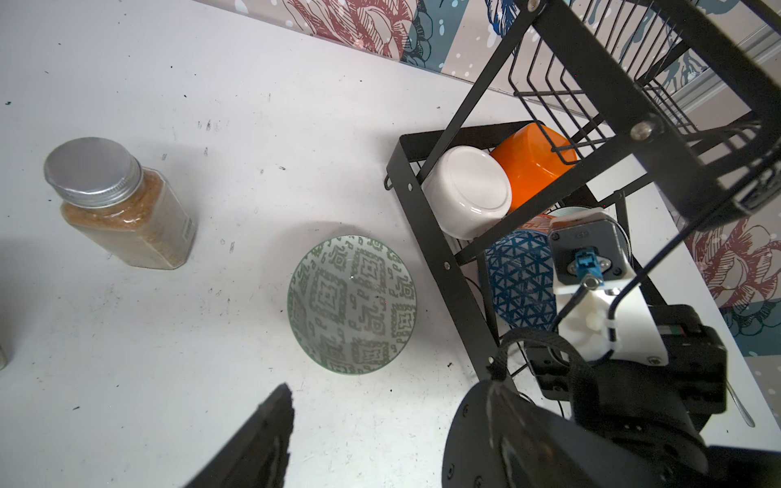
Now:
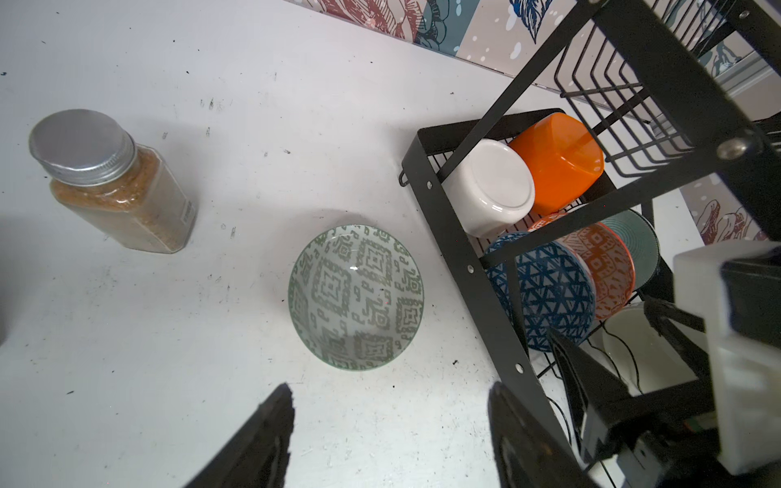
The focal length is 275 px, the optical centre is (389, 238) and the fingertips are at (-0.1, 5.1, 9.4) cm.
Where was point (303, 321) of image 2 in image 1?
[302, 329]
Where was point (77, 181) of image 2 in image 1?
[88, 204]
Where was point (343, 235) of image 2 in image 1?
[338, 246]
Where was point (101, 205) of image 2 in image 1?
[110, 226]
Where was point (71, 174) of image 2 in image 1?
[83, 197]
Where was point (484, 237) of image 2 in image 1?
[464, 238]
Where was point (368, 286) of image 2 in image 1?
[363, 294]
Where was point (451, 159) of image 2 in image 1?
[428, 161]
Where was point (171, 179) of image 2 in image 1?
[174, 199]
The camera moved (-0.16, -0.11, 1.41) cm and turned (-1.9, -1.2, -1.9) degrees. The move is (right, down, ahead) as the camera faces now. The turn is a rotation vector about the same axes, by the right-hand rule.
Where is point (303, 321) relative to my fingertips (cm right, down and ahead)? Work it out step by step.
In image 1: (302, 329)
Lens distortion: small
With the camera's turn undone = (302, 329) rotated by (1.9, 1.2, 1.9) degrees = (306, 316)
Shift in y = 316 - 321 = -5 px, too small to triangulate
Depth by eye ≈ 22.4 cm
Right of the camera ≈ -7.0 cm
Down from the camera ≈ 6.4 cm
Offset = (right, down, depth) - fingertips = (-7.0, 6.4, 22.4) - (-0.1, 5.1, 9.4) = (-6.9, 1.3, 13.0) cm
Is that point where the fingertips would close? no
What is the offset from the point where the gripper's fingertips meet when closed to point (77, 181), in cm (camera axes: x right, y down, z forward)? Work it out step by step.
In image 1: (88, 204)
Lens distortion: small
With the camera's turn undone = (88, 204) rotated by (1.9, 1.2, 1.9) degrees = (100, 186)
Shift in x = 100 - 77 = 23 px
Pixels from centre = 100 - 389 = -289 px
Depth = (focal length × move right - pixels from centre × move ahead) / shift = (275 × (-0.16) - (-289) × 1.41) / 23 = (-44 - (-407.49)) / 23 = 363.49 / 23 = 15.8 cm
Right of the camera ≈ -18.0 cm
Down from the camera ≈ -3.0 cm
Offset = (right, down, depth) - fingertips = (-18.0, -3.0, 15.8) - (-0.1, 5.1, 9.4) = (-17.9, -8.1, 6.4) cm
Is that point where the fingertips would close? no
